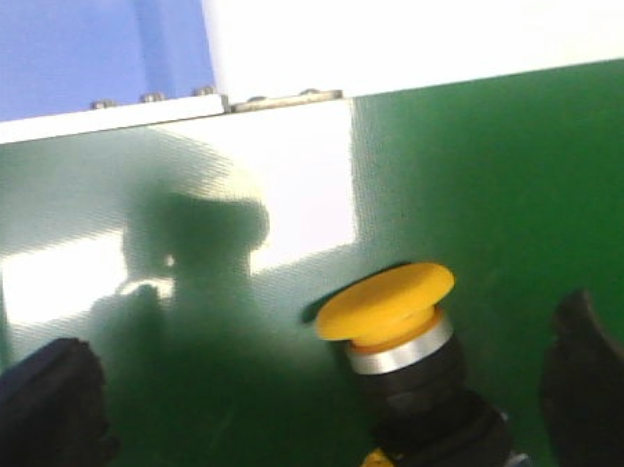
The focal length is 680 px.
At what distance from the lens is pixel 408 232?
0.199 metres

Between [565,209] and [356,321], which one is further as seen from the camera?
[565,209]

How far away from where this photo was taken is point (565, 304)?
0.108 m

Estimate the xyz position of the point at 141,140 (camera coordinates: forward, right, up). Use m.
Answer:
(0.189, -0.047, 0.026)

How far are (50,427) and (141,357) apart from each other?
100mm

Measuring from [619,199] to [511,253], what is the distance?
3.8cm

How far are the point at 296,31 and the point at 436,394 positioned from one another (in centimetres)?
15.0

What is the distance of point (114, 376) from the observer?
188 mm

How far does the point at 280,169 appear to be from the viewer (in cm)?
19.4

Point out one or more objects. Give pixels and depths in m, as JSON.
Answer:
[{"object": "button", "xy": [413, 369], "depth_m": 0.181}, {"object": "blue tray", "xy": [20, 46], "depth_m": 0.247}, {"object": "green conveyor belt", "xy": [599, 156], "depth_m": 0.205}]

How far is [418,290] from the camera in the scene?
0.187 meters

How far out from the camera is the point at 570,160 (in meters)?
0.204

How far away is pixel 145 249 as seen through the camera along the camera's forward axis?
0.189 m

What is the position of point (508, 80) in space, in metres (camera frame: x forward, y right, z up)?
(0.203, 0.059, 0.046)

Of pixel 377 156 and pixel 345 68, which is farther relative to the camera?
pixel 345 68

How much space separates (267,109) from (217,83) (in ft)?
0.230

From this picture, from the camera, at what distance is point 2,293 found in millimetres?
185
